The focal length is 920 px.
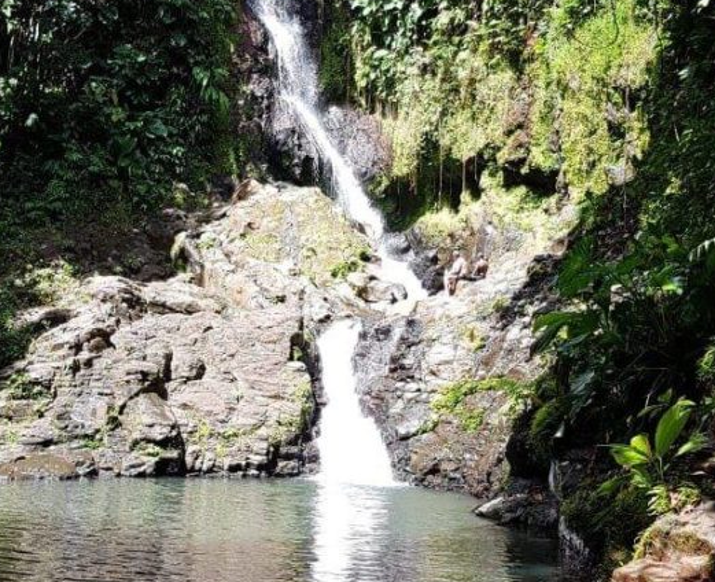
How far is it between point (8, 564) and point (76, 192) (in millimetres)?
13650

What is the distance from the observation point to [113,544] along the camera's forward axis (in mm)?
7032

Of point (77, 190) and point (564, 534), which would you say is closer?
point (564, 534)

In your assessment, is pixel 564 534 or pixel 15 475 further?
pixel 15 475

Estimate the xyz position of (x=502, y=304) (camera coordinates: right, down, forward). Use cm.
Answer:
(217, 19, 1409)

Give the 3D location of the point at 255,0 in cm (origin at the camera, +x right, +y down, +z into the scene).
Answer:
(-258, -737, 2297)

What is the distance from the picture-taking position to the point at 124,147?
19355 millimetres

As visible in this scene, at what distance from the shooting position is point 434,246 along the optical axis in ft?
64.2

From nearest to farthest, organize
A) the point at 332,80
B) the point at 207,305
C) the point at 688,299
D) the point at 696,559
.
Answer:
the point at 696,559, the point at 688,299, the point at 207,305, the point at 332,80

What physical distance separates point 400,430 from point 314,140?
1044cm

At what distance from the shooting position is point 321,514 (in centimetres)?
936

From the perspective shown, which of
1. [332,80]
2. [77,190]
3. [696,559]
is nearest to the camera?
[696,559]

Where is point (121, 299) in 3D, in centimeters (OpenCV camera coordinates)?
(-377, 14, 1439)

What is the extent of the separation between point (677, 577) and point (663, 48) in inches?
484

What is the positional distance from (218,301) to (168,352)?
2280 mm

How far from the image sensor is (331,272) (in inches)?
681

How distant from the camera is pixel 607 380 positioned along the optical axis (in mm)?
7488

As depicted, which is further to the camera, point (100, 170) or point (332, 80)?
point (332, 80)

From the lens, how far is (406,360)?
13971 millimetres

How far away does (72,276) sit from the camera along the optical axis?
52.9ft

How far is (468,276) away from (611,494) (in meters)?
11.7

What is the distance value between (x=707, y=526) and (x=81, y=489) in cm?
748

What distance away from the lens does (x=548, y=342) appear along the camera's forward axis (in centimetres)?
831
